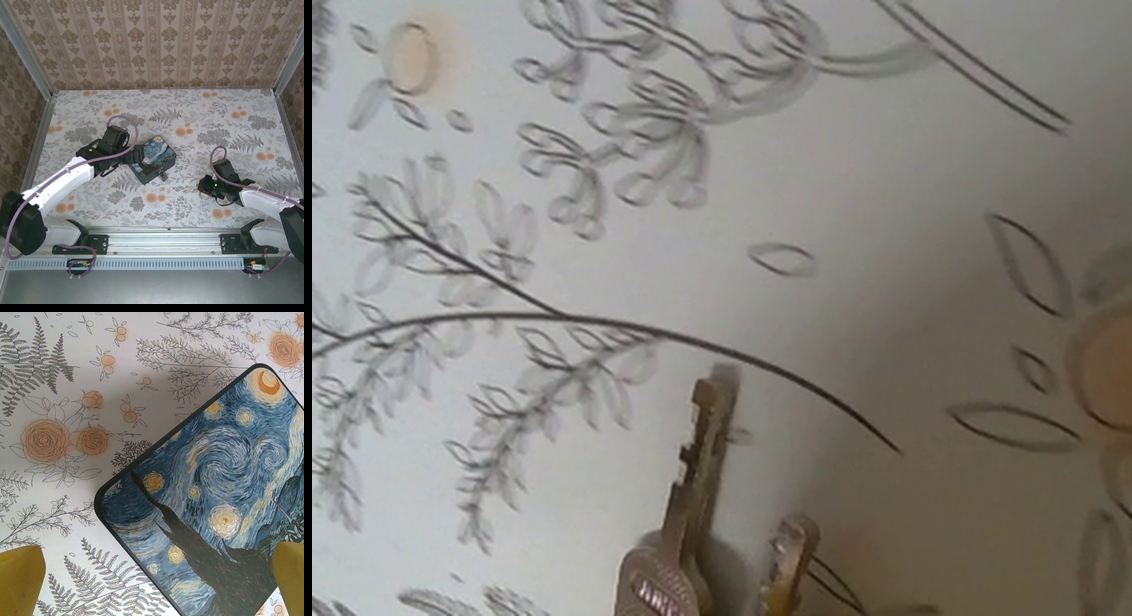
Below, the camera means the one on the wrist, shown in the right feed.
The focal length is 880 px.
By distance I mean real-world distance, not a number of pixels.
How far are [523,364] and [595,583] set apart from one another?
2.8cm

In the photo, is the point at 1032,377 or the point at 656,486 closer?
the point at 1032,377

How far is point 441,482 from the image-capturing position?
0.119m

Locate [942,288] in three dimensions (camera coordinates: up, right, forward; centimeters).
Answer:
(0.2, 2.0, 8.0)

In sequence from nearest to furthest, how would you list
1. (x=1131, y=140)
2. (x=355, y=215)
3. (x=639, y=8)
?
1. (x=1131, y=140)
2. (x=639, y=8)
3. (x=355, y=215)

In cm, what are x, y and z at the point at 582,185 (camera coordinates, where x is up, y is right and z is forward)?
(1.4, -1.6, 10.1)

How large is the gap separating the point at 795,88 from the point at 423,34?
53mm

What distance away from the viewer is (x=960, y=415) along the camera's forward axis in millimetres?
80

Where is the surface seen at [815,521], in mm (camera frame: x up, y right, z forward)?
(-22, 10, 90)

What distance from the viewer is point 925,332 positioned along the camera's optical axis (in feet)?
0.268

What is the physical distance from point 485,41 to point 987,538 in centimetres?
8.0

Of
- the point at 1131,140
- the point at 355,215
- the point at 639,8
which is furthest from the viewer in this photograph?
the point at 355,215

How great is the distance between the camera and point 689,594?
0.095 metres

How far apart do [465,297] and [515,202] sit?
0.049 feet

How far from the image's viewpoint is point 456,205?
0.112 m

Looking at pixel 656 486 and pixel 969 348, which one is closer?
pixel 969 348

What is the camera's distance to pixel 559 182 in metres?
0.103

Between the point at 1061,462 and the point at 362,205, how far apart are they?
0.314 feet

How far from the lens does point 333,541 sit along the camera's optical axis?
133mm

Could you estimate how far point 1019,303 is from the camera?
0.077 meters

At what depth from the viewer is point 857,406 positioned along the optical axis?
3.38 inches
